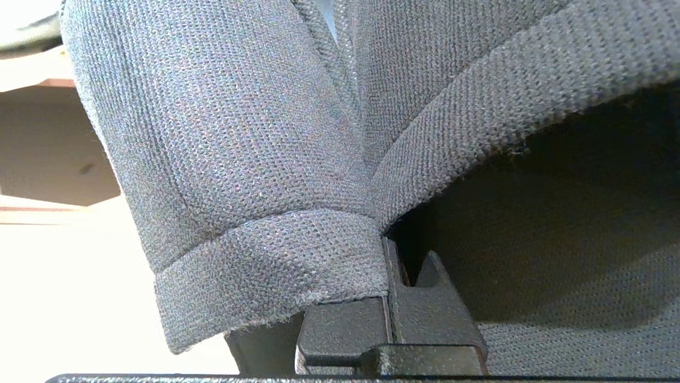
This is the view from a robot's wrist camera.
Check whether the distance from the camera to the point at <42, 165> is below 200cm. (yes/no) Yes.
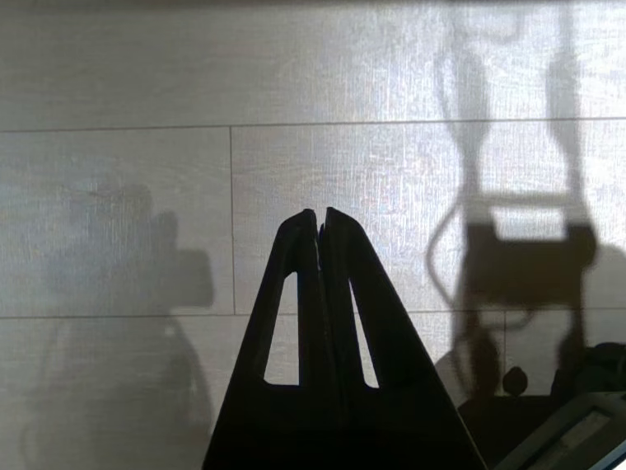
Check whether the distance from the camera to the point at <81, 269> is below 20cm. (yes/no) No.
